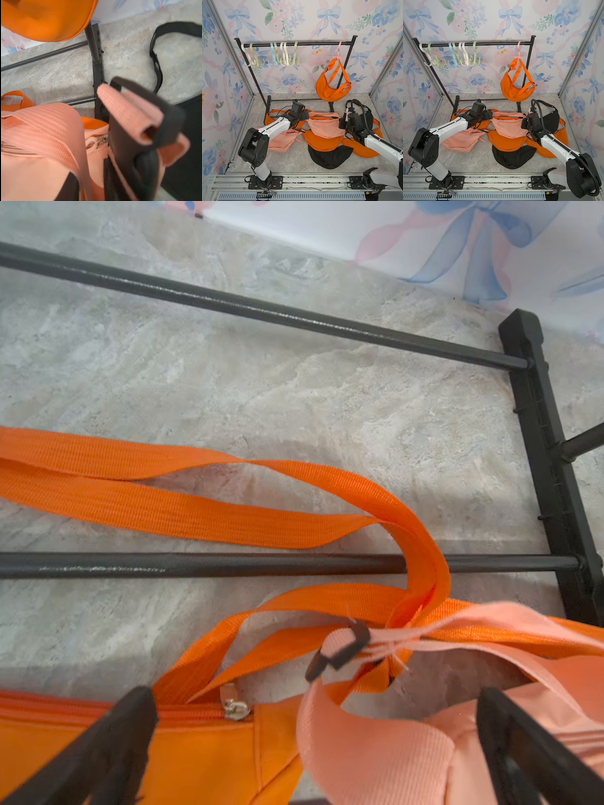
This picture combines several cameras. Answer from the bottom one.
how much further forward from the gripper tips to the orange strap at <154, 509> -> 4.7 inches
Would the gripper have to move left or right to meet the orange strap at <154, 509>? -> left
